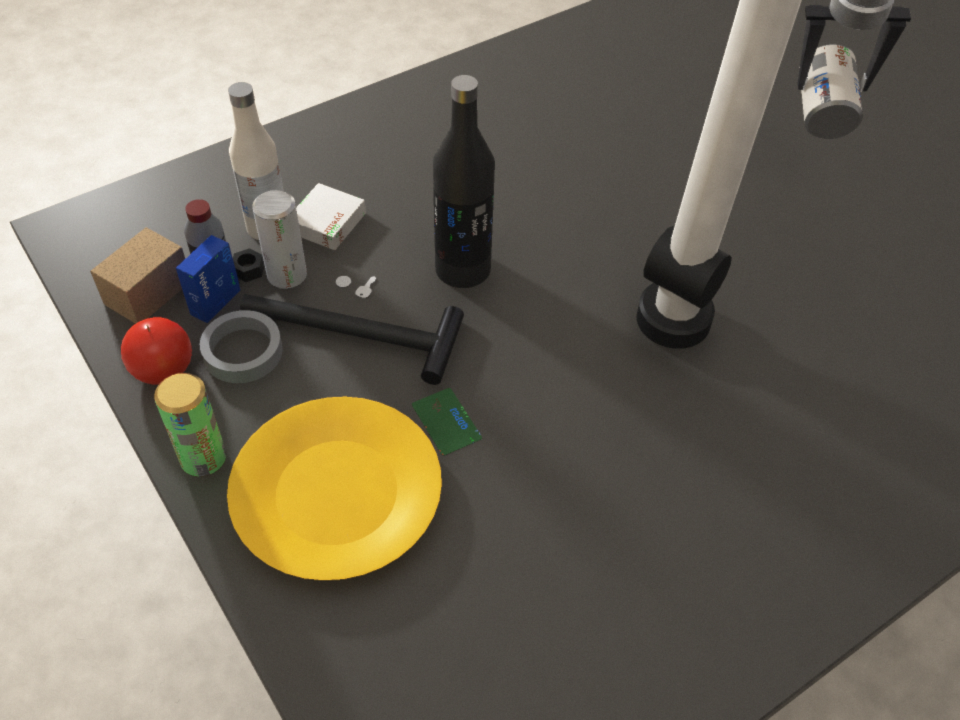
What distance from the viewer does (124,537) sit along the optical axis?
177.8 cm

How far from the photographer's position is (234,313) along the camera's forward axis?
1278mm

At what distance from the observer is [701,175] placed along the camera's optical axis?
111.2cm

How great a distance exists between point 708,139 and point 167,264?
689 millimetres

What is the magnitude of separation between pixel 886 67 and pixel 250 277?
1.108 m

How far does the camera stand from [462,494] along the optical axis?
114.7 cm

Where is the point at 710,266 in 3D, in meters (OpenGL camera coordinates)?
(0.273, 0.111, -1.189)

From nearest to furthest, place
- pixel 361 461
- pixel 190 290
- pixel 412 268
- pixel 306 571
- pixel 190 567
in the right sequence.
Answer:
pixel 306 571, pixel 361 461, pixel 190 290, pixel 412 268, pixel 190 567

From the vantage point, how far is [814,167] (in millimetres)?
1513

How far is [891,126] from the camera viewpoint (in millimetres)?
1577

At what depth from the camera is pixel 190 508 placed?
112.9 cm

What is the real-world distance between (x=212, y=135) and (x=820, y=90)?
1.599 meters

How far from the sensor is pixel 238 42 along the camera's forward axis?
271.0 cm

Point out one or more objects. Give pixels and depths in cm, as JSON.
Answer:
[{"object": "can", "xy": [280, 238], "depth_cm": 126.1}]

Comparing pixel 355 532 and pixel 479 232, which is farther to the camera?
pixel 479 232

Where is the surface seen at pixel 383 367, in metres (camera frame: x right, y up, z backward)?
(-0.121, -0.009, -1.259)

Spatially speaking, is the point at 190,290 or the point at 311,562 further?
the point at 190,290

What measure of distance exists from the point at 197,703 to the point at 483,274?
2.766 feet
